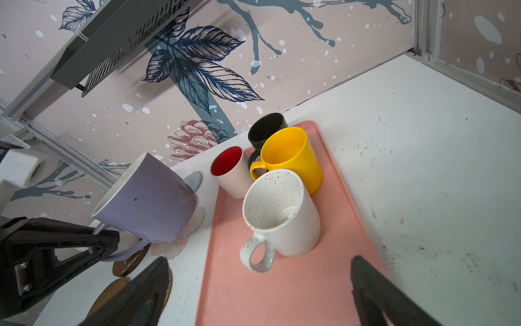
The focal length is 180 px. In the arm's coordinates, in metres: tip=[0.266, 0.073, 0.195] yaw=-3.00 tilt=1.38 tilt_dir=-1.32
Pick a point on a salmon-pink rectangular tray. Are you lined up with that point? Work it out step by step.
Salmon-pink rectangular tray: at (281, 296)
Going straight down, the gripper lands: below the picture
Gap right in the picture ≈ -0.065 m
Gap up in the picture ≈ 0.042 m
Picture right, in the arm's axes = (cos(yaw), sin(yaw)) = (cos(-3.00), sin(-3.00)) = (-0.990, -0.141)
Picture up, in the arm's axes = (-sin(yaw), cos(yaw)) = (0.141, -0.990)
Move = gap right · picture right + gap up · picture up = -0.065 · (-0.990, -0.141) + 0.042 · (0.141, -0.990) = (0.070, -0.032) m
New position = tip + move = (0.266, 0.073) + (0.070, -0.032) = (0.336, 0.041) m
Length of the move = √(0.070² + (-0.032)²) = 0.077 m
Lined up (within 0.02 m)? 0.077 ≥ 0.02, so no
